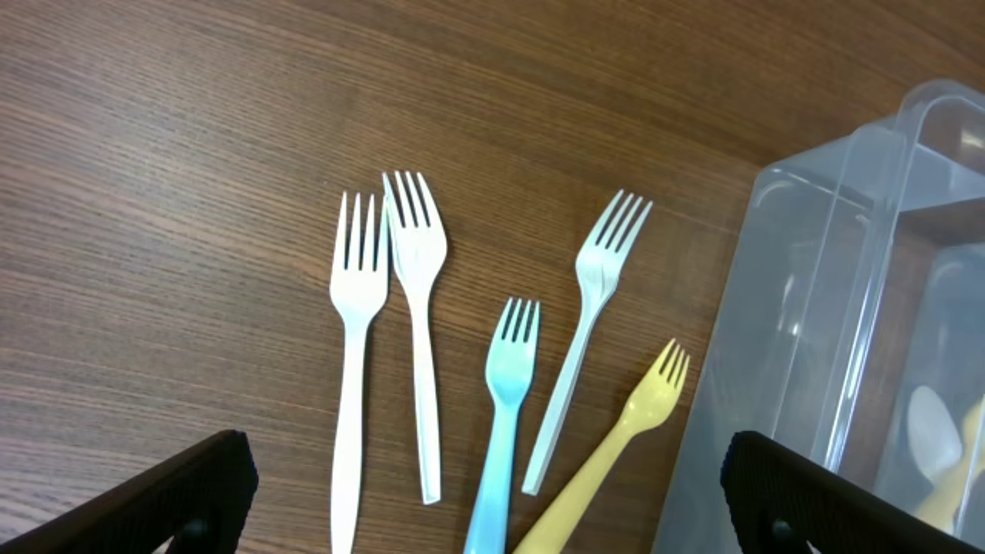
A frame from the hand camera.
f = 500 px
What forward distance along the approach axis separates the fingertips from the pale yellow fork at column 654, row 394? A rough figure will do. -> Looking down the gripper's axis, the fingertips are behind the pale yellow fork at column 654, row 394 by 6 inches.
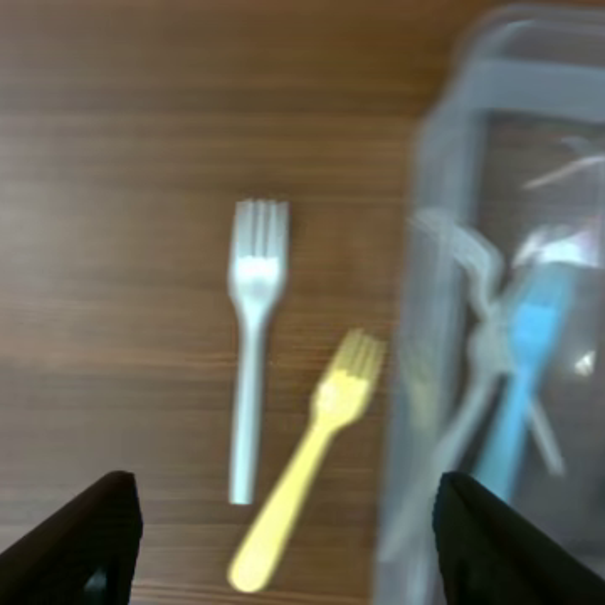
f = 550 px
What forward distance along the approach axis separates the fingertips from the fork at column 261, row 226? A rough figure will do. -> Looking down the gripper's axis, the fingertips are behind the fork at column 261, row 226 by 8 inches.
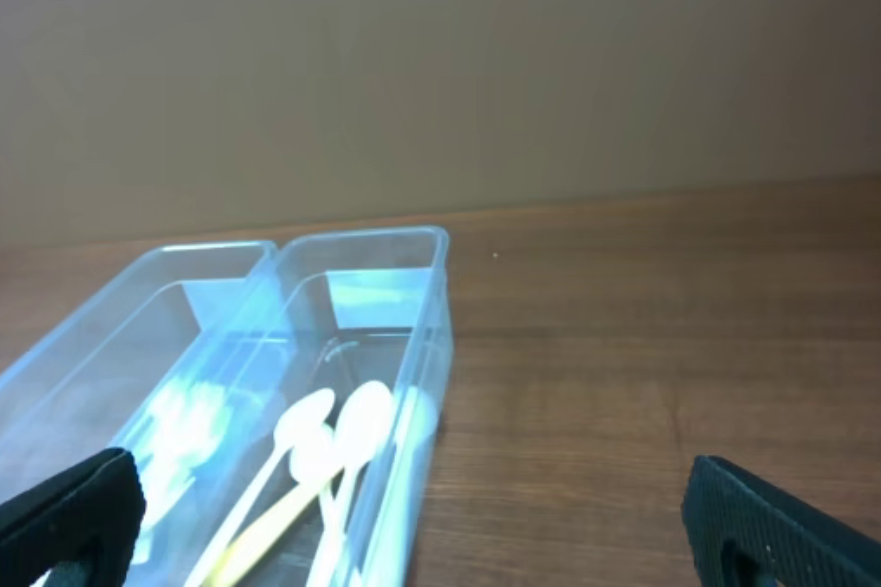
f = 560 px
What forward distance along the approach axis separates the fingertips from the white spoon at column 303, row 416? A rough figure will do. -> Looking down the gripper's axis, the fingertips are behind the white spoon at column 303, row 416 by 10 inches.
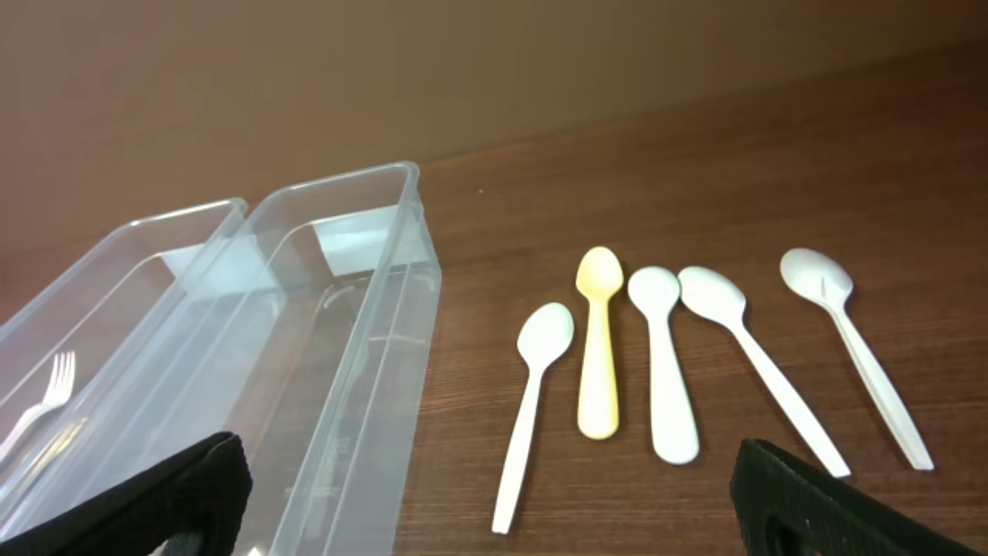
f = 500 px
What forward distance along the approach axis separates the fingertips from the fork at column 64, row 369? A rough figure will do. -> Looking down the gripper's axis, the fingertips are behind the fork at column 64, row 369 by 9 inches.
